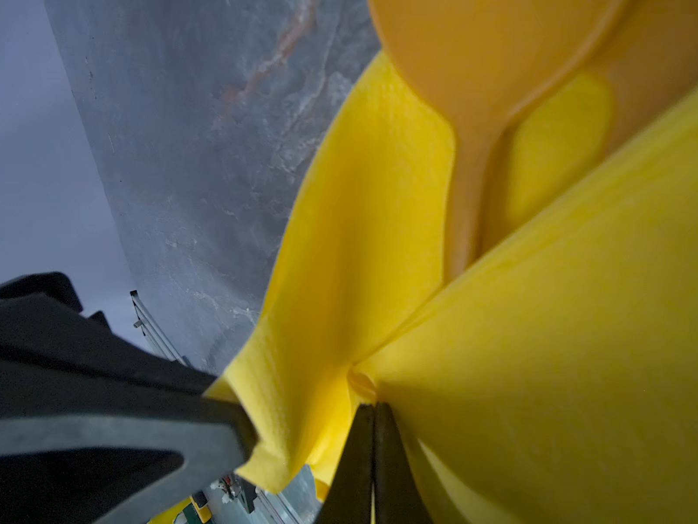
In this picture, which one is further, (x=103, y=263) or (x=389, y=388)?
(x=103, y=263)

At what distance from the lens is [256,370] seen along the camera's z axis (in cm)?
8.1

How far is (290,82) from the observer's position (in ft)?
0.296

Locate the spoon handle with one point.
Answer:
(470, 190)

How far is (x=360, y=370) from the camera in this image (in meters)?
0.096

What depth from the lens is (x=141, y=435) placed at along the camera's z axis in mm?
76

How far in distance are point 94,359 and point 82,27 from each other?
0.324m

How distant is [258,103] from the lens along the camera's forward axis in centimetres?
10.6

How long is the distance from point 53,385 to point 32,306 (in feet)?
0.117

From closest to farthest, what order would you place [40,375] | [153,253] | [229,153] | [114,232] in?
[40,375] < [229,153] < [153,253] < [114,232]

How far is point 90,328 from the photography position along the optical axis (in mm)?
94

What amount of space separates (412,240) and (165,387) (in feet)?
0.245

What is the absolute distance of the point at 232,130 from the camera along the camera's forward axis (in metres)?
0.125

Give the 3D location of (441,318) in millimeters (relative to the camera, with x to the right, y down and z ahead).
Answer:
(23, 13, 70)

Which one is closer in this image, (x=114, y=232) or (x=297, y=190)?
(x=297, y=190)

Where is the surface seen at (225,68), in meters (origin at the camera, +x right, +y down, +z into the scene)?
(-0.047, -0.071, 0.116)

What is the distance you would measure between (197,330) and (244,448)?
8.66 inches

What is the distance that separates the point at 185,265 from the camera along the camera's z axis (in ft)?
0.785
